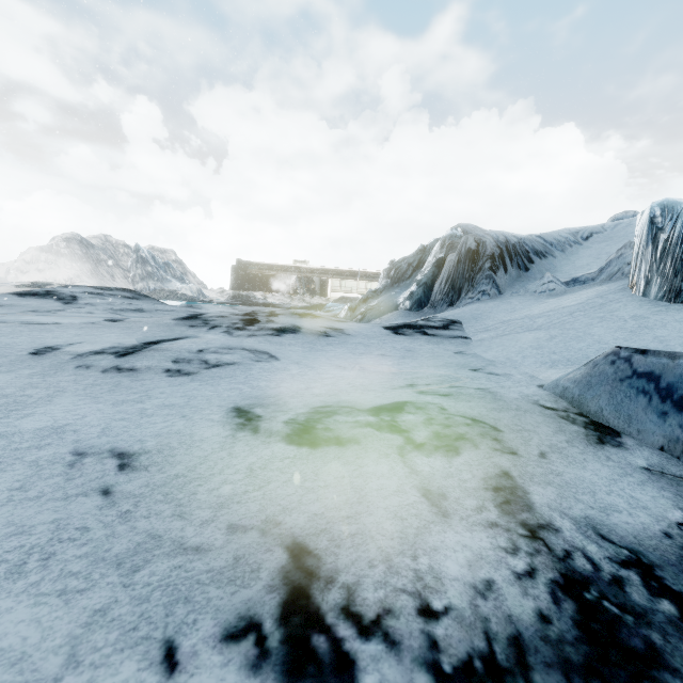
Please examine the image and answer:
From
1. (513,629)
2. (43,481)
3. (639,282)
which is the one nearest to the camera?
(513,629)

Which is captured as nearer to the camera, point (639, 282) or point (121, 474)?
point (121, 474)

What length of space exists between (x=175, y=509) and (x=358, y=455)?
2.40ft

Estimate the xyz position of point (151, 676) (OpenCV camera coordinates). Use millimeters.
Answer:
(-384, 674, 688)

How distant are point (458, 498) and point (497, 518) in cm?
14

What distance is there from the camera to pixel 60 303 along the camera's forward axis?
10.1m

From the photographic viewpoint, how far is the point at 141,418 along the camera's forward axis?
6.32 feet

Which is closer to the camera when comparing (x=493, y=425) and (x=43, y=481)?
(x=43, y=481)

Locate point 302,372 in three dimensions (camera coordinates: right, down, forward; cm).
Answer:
(-36, 29, 315)

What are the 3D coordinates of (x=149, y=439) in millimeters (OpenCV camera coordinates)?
(-933, 476, 1664)

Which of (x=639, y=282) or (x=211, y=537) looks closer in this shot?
(x=211, y=537)

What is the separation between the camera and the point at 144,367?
2941mm

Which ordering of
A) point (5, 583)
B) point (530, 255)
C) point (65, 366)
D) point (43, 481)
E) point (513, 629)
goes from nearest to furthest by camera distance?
point (513, 629), point (5, 583), point (43, 481), point (65, 366), point (530, 255)

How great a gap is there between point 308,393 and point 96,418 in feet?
4.16

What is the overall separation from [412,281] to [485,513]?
14.2 meters

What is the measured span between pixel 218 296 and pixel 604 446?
138 feet

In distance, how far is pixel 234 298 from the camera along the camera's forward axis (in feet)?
108

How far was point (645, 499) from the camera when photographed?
4.77 feet

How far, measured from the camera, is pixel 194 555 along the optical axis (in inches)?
38.7

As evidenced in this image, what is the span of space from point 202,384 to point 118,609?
1880mm

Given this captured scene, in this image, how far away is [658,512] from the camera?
138cm

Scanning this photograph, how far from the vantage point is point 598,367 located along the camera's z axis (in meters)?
2.56

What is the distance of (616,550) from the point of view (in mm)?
1130
